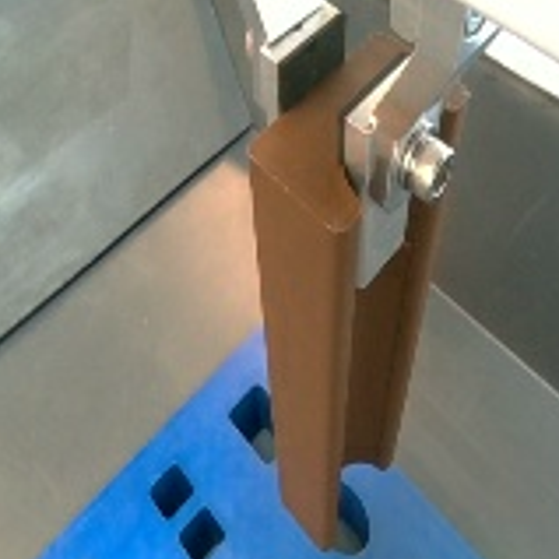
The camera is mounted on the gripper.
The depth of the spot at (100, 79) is 535 millimeters.
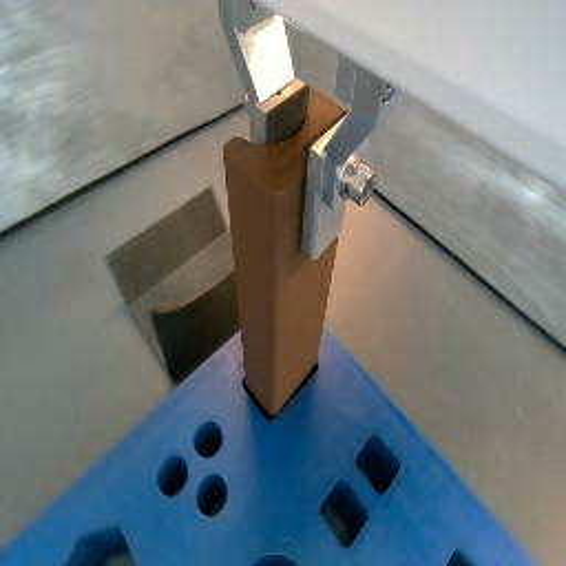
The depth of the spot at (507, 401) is 294 millimeters.
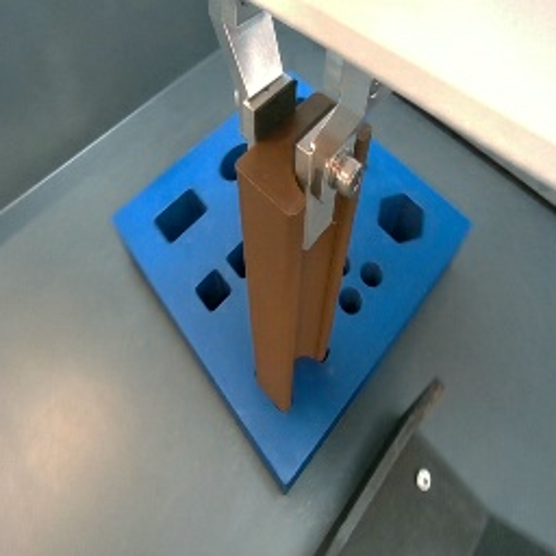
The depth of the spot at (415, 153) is 390 millimeters.
